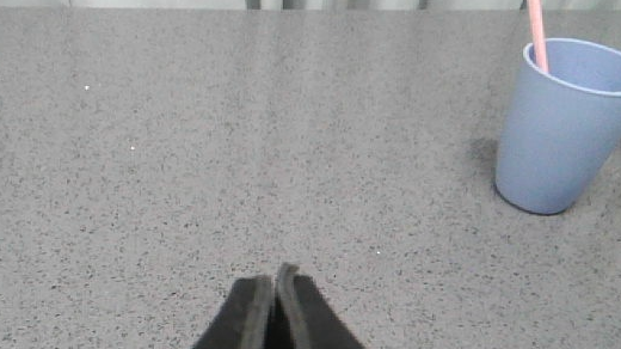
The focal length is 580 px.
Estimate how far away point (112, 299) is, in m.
0.333
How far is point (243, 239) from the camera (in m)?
0.380
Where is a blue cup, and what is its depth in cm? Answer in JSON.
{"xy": [570, 115], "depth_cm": 35.9}
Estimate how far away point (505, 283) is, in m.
0.365
